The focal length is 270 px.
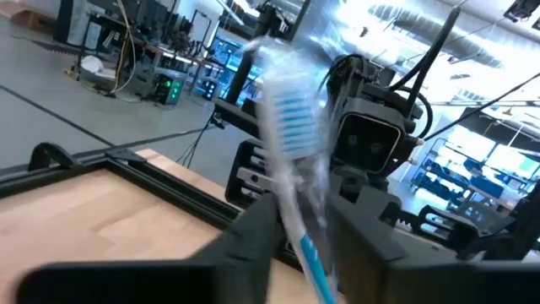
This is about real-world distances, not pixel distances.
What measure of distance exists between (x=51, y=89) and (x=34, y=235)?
3688 mm

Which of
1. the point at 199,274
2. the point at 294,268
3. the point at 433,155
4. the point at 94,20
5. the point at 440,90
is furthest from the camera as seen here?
the point at 433,155

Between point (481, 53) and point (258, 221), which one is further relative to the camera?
point (481, 53)

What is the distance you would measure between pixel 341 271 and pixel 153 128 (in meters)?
3.701

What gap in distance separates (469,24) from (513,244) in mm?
4267

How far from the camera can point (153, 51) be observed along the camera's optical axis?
13.922 ft

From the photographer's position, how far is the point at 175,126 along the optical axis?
3861mm

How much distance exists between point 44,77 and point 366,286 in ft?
14.630

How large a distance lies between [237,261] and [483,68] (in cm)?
490.1

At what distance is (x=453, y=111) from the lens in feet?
13.787

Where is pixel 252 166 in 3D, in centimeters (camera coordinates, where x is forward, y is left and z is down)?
(22.9, 1.6, 1.0)

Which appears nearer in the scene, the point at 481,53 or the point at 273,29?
the point at 273,29

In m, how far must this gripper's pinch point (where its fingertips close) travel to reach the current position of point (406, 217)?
0.133

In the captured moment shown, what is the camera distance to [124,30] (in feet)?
12.791

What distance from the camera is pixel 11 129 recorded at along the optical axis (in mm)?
2063

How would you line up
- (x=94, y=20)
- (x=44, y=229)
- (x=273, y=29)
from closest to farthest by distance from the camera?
(x=44, y=229) < (x=273, y=29) < (x=94, y=20)

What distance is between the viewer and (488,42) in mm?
3564

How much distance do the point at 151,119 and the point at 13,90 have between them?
1381 mm

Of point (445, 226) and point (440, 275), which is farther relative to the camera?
point (445, 226)

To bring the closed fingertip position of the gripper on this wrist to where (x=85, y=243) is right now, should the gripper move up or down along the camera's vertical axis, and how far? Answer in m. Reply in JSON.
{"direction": "down", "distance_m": 0.098}

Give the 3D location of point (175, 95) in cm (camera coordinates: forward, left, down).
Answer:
(472.7, 168.5, -101.9)

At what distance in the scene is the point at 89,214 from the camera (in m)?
0.403

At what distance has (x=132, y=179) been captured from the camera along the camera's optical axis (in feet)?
1.751

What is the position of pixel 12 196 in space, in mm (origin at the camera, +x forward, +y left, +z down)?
(373, 358, 57)

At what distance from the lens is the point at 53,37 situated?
16.531 feet

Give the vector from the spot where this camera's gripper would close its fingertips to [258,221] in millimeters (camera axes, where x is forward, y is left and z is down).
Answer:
(-31, 14, 0)

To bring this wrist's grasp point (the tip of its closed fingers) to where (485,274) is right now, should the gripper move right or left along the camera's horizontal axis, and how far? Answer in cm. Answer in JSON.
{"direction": "right", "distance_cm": 1.7}
